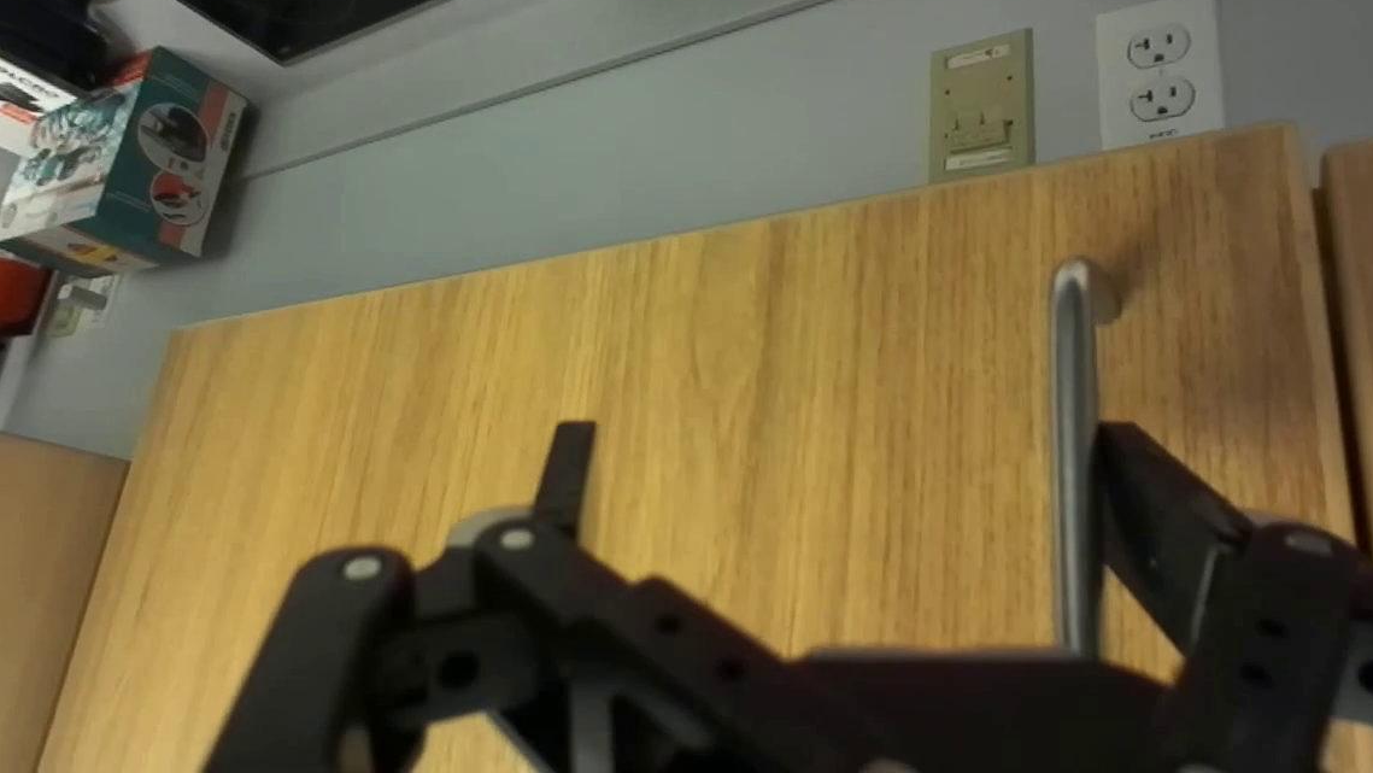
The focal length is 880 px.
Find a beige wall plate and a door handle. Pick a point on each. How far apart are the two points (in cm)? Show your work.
Beige wall plate: pixel (981, 104), depth: about 64.5 cm
Door handle: pixel (1075, 472), depth: about 15.9 cm
Difference across the image: about 25.3 cm
Depth difference = 64.5 - 15.9 = 48.6 cm
Straight-line distance = sqrt(difference across the image^2 + depth difference^2) = sqrt(25.3^2 + 48.6^2) = 54.8 cm
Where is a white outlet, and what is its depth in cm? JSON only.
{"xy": [1160, 72], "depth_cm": 58.2}
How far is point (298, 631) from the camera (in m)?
0.097
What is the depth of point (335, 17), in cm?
103.5
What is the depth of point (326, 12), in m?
1.027
